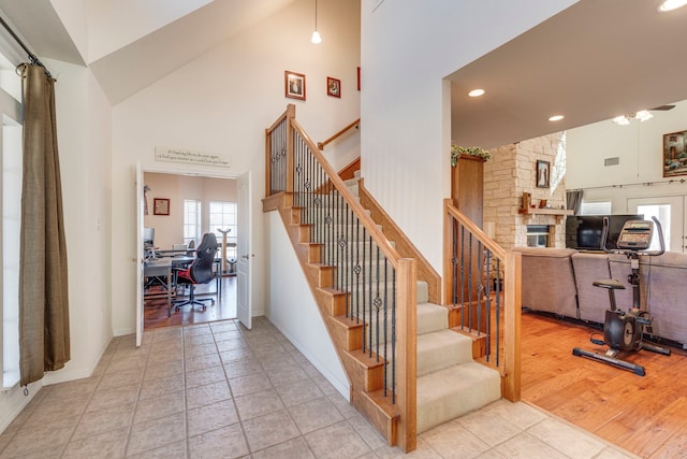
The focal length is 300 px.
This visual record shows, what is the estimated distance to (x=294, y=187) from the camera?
3629 mm

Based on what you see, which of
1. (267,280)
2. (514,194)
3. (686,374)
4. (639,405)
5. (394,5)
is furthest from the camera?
(514,194)

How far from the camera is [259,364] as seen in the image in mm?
2918

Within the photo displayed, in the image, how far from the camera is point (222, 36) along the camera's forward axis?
3965mm

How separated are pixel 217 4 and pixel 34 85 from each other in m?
1.80

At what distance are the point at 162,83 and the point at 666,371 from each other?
20.5 ft

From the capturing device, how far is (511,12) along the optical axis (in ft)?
7.29

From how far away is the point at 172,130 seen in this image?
399 cm

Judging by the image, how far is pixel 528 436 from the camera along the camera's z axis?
192 cm

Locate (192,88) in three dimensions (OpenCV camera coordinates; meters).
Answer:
(-2.03, -1.90, 4.10)

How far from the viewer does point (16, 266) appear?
2199 millimetres

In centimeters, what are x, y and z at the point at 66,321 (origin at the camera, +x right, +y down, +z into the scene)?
(-223, 74, 245)

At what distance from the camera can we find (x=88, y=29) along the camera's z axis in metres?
2.56

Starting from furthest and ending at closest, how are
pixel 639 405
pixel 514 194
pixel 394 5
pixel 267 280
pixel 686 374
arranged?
1. pixel 514 194
2. pixel 267 280
3. pixel 394 5
4. pixel 686 374
5. pixel 639 405

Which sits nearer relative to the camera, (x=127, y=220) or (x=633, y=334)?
(x=633, y=334)

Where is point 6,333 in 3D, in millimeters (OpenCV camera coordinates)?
(-2369, 733, 2143)

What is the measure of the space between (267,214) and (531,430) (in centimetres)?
363

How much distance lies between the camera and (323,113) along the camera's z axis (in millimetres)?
5039

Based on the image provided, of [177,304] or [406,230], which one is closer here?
[406,230]

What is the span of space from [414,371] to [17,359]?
9.05ft

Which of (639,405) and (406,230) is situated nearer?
(639,405)

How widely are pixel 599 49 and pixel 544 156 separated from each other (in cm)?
568

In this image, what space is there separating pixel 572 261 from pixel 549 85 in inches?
92.9
